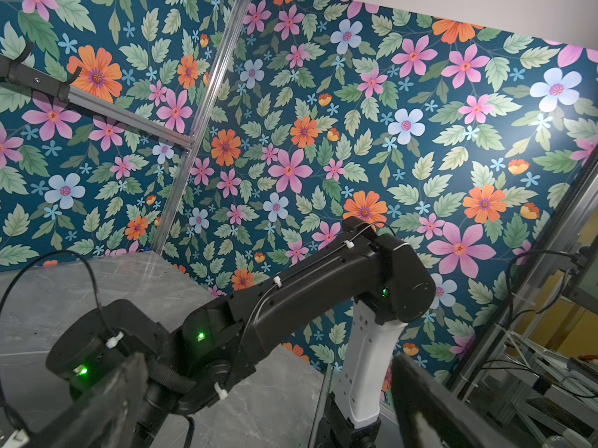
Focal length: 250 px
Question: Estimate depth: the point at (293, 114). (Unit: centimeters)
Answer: 78.8 cm

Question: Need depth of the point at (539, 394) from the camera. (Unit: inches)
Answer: 24.5 in

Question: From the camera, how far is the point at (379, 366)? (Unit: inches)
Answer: 14.7 in

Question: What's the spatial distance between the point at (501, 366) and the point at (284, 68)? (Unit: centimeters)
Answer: 93.1 cm

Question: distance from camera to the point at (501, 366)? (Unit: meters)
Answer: 0.639 m

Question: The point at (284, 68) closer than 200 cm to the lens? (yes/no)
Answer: yes

